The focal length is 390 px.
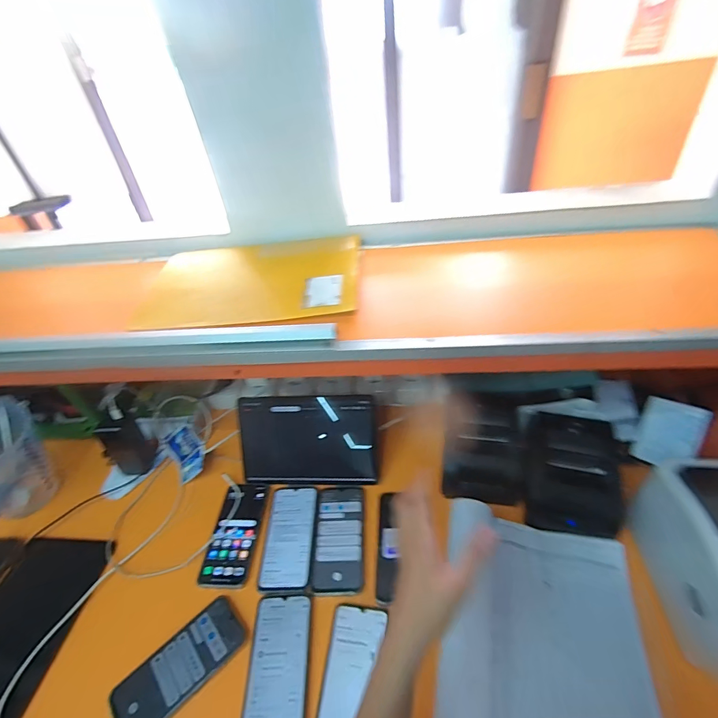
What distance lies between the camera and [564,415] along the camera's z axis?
669mm

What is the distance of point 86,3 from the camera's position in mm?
1060

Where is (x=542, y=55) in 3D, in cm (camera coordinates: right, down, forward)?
(81.5, -135.2, 173.3)

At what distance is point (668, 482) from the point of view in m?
0.51

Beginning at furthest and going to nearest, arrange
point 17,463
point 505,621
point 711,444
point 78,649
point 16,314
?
point 16,314 → point 17,463 → point 711,444 → point 78,649 → point 505,621

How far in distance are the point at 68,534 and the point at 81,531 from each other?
0.067 feet

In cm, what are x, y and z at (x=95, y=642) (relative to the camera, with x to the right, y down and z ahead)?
(-38.1, 41.0, 56.3)

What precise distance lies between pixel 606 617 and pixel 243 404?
612 mm

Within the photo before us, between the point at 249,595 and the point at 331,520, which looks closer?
the point at 249,595

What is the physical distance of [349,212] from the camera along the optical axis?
214.0cm

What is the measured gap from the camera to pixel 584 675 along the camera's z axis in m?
0.46

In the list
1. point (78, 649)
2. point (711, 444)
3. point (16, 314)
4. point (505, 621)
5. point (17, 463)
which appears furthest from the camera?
point (16, 314)

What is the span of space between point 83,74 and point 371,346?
1352 millimetres

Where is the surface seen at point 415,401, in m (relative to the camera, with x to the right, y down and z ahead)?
(0.120, 0.089, 0.821)

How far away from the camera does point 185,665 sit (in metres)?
0.52

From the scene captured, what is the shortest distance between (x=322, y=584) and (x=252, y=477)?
9.04 inches

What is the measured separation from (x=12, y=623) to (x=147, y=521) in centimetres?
22.1

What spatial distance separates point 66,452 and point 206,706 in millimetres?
565

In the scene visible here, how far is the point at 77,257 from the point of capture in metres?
0.94

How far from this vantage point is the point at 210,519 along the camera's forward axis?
70.8 centimetres

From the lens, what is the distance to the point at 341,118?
6.562 feet

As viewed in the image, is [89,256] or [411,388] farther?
[89,256]

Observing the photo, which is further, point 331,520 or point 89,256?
point 89,256
